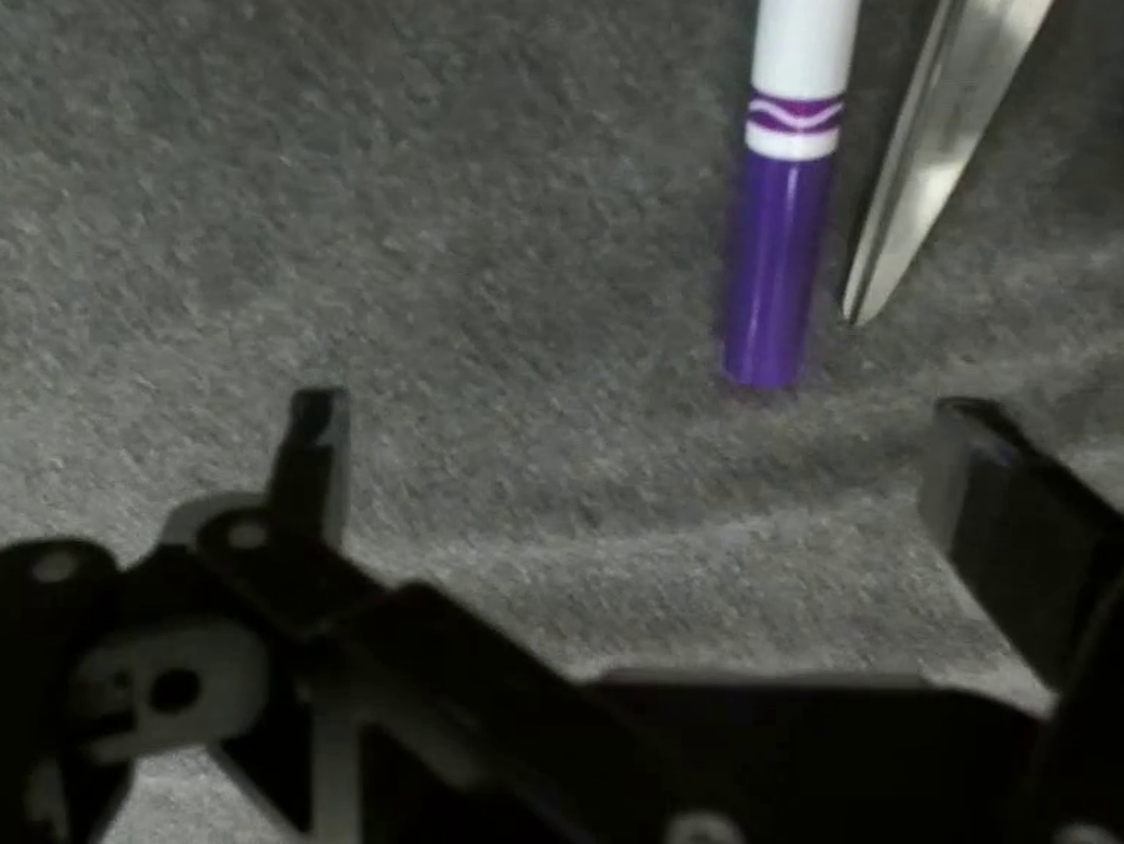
**To tow the scissors located at column 966, row 74 further from the centre of the photo, which side of it should the rope be tied to, right or left?**
right

**Scanning the photo from the right edge inward, does the scissors located at column 966, row 74 show up earlier than the purple-and-white marker located at column 782, row 123?**
yes

**Want the purple-and-white marker located at column 782, row 123 closer to the image centre? Push it from which side, right or left?**
right

